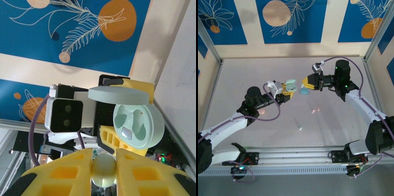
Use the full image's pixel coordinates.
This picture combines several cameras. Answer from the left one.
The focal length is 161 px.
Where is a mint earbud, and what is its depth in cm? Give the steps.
Location: (104, 169)
Opposite edges: (103, 187), (104, 153)
Size in pixels = √((104 − 103)² + (187 − 153)²) = 34 px
Physical size ≈ 1.8 cm
Depth = focal length × physical size / size in pixels = 161 × 1.8 / 34 = 8.5 cm
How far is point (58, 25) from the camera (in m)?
0.656
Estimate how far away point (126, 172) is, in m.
0.064
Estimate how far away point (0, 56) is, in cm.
70.2
